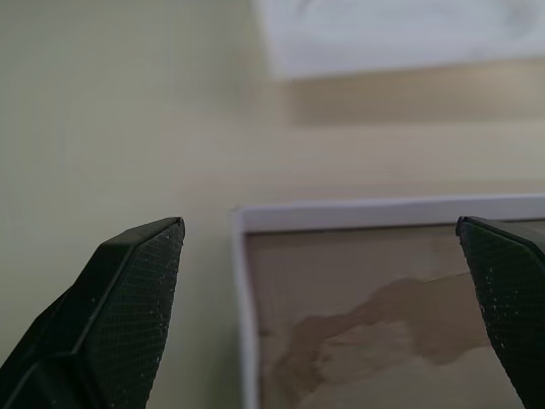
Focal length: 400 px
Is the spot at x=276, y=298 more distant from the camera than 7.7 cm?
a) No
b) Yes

b

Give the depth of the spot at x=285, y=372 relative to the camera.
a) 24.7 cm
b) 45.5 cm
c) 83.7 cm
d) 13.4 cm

d

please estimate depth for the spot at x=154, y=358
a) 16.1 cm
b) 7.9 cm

b

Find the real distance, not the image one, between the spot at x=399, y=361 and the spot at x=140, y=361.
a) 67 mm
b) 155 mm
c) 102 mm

c

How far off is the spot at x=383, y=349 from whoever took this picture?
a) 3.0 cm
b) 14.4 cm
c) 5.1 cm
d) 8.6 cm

b

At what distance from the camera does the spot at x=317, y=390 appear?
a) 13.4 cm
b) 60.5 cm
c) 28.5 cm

a

